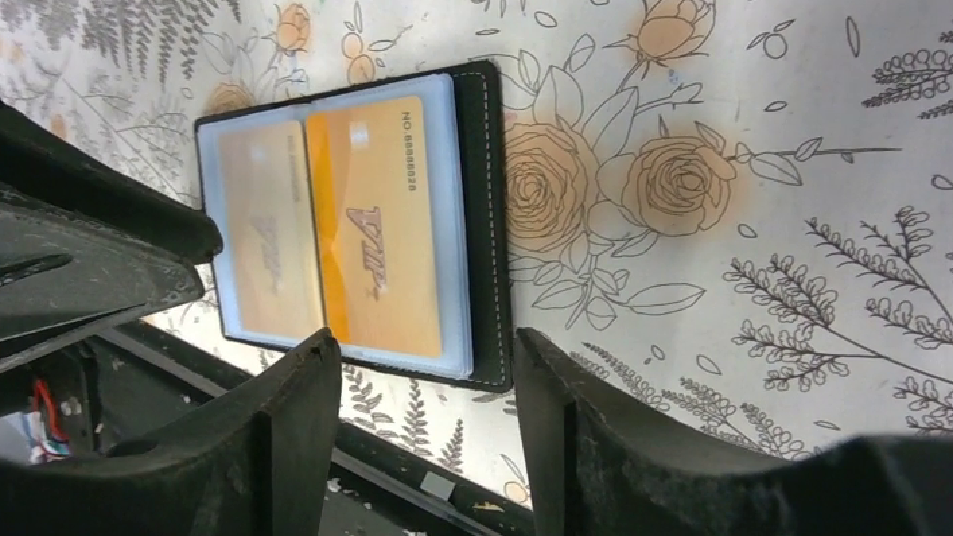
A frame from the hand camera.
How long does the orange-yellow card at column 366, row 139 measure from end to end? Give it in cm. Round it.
8
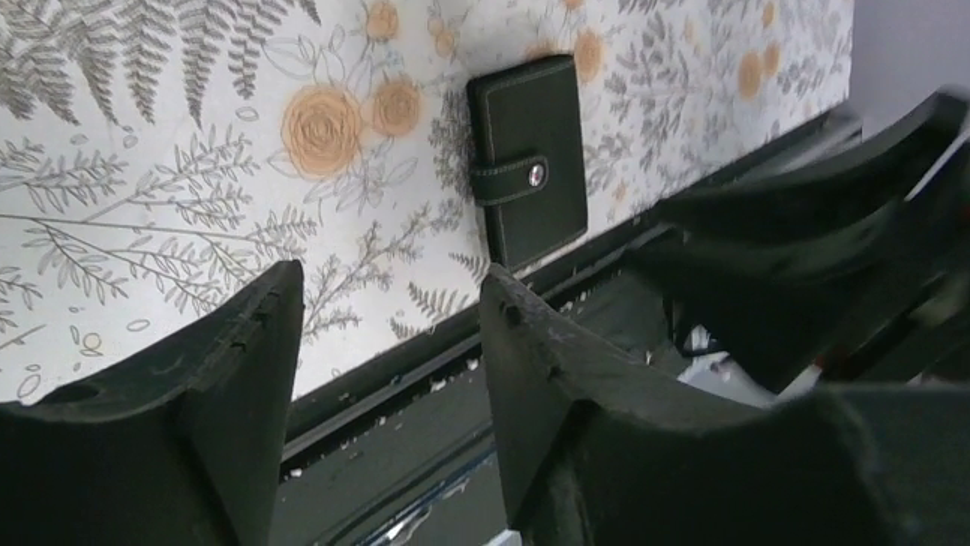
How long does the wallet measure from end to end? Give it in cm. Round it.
10
